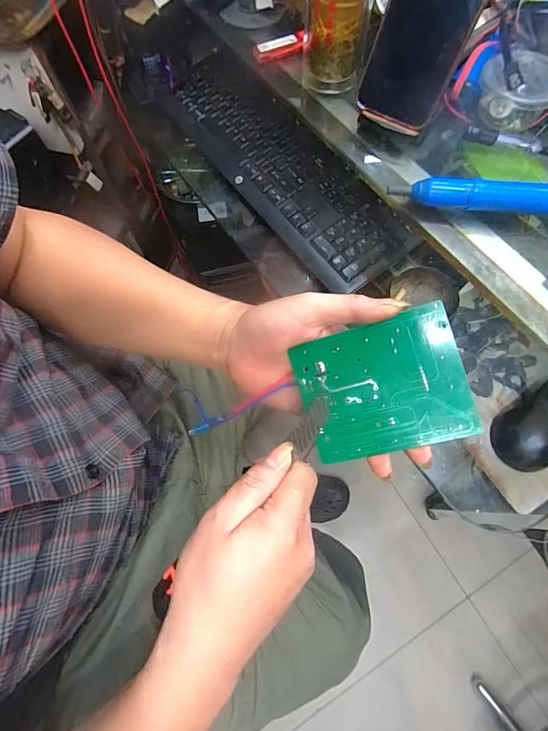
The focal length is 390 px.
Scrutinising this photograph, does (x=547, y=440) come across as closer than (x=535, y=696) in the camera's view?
Yes

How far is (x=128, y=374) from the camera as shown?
18.09 inches

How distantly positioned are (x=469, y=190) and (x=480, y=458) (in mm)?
272

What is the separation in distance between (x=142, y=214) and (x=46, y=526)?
0.876 m

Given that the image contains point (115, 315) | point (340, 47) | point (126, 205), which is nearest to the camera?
point (115, 315)

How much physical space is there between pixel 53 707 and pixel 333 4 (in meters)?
0.783

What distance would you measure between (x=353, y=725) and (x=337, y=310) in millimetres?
1144

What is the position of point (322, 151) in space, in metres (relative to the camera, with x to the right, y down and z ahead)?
(0.067, -0.295, 0.525)

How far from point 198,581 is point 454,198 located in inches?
14.93

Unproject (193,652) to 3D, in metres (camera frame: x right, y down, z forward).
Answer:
(-0.047, 0.167, 0.238)

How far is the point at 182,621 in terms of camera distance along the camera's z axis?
0.796 feet

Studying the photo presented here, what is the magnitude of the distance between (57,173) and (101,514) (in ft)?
2.552

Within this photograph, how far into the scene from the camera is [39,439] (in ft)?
1.003

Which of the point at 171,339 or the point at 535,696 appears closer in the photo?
the point at 171,339

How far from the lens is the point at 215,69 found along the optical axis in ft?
1.974

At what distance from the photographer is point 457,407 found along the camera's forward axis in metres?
0.264

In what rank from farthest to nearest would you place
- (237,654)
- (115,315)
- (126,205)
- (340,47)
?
(126,205) → (340,47) → (115,315) → (237,654)

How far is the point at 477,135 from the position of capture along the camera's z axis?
0.398 m

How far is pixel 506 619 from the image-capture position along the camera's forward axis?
1.034m

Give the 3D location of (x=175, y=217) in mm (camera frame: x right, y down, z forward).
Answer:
(-215, -325, 843)

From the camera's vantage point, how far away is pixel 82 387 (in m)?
0.379

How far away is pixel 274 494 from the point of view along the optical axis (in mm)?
266

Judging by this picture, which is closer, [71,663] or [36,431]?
[36,431]
